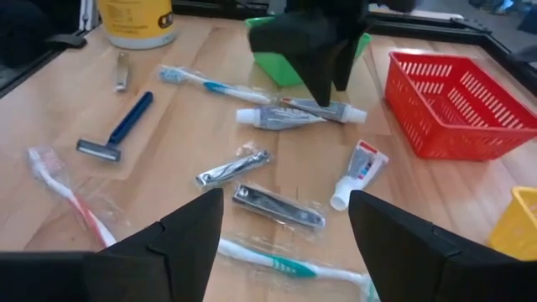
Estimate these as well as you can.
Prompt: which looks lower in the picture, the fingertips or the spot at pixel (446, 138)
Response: The fingertips are lower in the picture.

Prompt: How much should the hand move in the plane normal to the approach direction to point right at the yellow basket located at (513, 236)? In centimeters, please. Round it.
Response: The sideways and vertical offset from the gripper's axis to the yellow basket located at (513, 236) is 17 centimeters to the right and 7 centimeters down.

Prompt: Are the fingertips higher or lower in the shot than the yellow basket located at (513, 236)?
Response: In the shot, the fingertips appear higher than the yellow basket located at (513, 236).

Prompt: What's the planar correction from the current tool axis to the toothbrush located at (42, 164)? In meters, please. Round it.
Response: To center the toothbrush located at (42, 164) on the tool axis, the gripper moves 0.21 meters to the left and 0.04 meters down.

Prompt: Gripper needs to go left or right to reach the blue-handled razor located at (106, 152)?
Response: Hmm, left.

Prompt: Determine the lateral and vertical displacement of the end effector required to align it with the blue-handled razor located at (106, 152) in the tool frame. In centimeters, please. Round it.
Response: Move the gripper 16 centimeters to the left and 3 centimeters down.

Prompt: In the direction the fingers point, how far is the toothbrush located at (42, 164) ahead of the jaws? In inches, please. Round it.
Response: 5 inches or so.

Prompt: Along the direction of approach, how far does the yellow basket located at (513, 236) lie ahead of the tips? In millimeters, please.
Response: The yellow basket located at (513, 236): 69 millimeters.

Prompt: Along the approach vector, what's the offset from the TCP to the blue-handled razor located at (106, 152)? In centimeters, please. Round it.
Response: 14 centimeters ahead.

